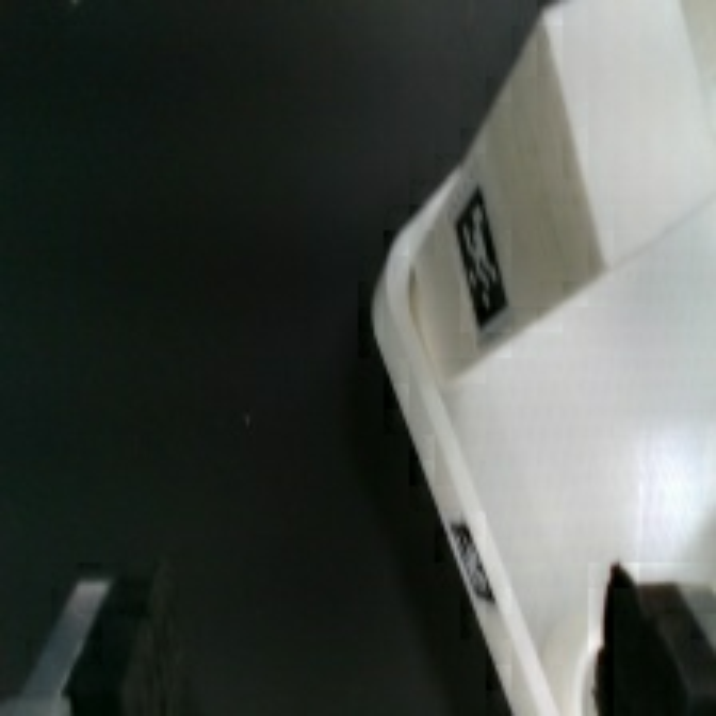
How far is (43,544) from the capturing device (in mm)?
196

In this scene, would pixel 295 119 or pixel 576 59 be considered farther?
pixel 295 119

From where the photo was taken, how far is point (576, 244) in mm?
105

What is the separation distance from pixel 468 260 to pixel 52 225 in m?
0.168

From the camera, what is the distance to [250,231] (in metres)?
0.219

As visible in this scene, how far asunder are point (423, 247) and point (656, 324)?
0.424 feet

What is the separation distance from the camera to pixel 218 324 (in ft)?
0.700

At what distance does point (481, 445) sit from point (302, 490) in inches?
3.11

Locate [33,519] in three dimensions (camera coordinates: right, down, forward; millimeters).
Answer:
(-128, 36, 196)

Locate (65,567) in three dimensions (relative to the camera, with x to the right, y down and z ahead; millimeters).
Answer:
(-115, 47, 196)

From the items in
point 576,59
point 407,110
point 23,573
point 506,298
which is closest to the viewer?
point 576,59

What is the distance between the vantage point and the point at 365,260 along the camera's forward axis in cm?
22.5

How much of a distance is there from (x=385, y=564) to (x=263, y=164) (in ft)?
0.364

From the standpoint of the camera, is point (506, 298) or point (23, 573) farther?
point (23, 573)

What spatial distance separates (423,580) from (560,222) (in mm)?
130

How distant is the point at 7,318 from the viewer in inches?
7.92

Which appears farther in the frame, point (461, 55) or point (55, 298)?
point (461, 55)

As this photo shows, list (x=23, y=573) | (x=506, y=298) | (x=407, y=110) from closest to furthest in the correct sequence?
(x=506, y=298) → (x=23, y=573) → (x=407, y=110)

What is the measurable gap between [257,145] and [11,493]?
4.90 inches

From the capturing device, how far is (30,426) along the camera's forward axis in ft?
0.653

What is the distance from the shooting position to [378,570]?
0.214m

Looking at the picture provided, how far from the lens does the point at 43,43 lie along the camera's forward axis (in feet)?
0.696

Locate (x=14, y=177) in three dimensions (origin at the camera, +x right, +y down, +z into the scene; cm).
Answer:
(-14.2, -4.0, 20.6)
